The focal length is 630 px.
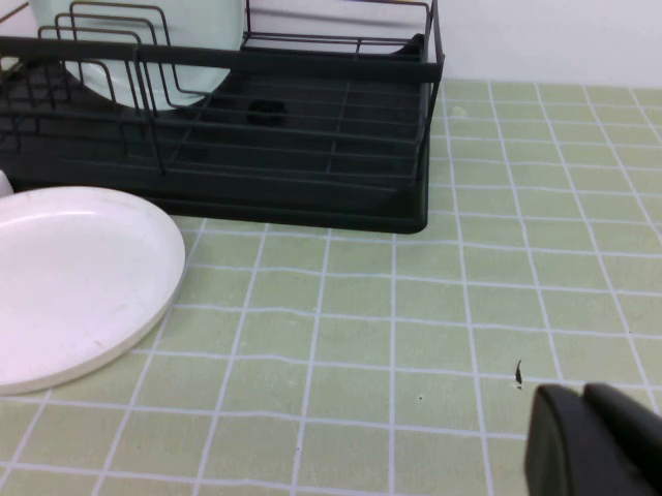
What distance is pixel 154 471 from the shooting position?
0.31 m

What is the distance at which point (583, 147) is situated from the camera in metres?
0.52

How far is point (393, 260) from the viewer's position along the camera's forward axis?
1.375 feet

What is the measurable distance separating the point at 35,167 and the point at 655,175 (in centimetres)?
47.8

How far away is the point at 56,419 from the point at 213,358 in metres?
0.09

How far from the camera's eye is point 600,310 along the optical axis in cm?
39.1

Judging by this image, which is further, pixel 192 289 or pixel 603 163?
pixel 603 163

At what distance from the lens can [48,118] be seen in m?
0.51

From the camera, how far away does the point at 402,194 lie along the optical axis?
0.46 meters

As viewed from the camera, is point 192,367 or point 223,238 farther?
point 223,238

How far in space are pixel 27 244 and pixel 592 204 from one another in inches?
15.75

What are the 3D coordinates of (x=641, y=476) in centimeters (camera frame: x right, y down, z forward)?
(4.1, 2.8, 8.3)

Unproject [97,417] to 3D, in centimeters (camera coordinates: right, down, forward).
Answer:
(-12.0, 8.1, 32.9)

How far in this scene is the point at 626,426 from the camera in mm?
97

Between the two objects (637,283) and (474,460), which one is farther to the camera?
(637,283)

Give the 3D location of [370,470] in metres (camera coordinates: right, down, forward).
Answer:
(0.021, 0.103, 0.311)

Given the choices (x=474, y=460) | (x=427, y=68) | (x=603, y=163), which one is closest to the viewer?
(x=474, y=460)

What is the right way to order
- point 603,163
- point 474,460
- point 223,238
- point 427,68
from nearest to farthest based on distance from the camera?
point 474,460 → point 427,68 → point 223,238 → point 603,163

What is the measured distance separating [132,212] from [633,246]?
34.9 centimetres

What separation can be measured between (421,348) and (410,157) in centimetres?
17.3

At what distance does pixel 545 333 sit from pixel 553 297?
33 mm

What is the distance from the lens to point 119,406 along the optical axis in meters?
0.33

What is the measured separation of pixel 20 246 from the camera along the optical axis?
42.0 centimetres
